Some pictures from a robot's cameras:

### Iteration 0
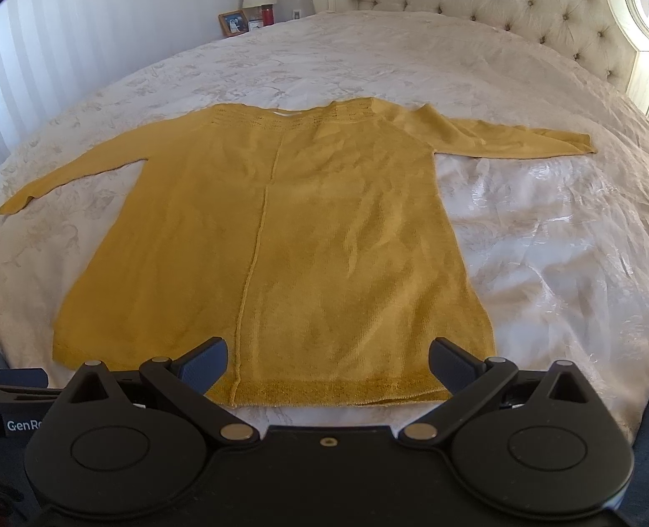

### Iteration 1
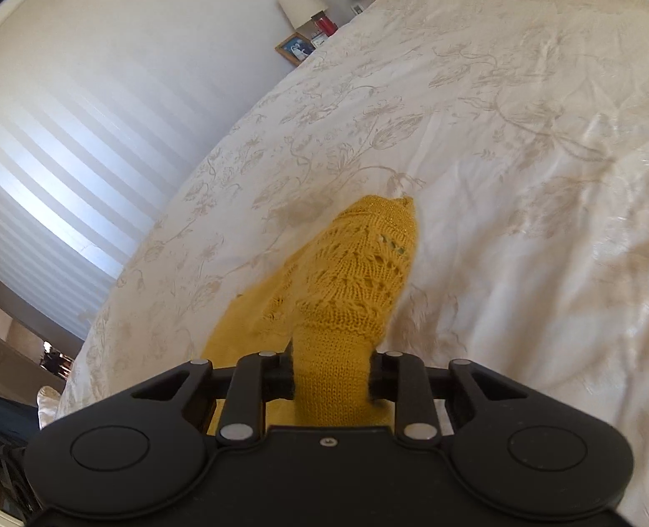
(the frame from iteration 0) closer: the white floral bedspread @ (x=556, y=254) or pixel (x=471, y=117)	the white floral bedspread @ (x=556, y=254)
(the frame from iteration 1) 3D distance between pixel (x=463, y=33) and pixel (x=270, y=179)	14.9 inches
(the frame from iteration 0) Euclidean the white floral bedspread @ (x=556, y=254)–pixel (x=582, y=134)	16.9 inches
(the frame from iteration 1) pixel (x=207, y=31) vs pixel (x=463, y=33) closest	pixel (x=463, y=33)
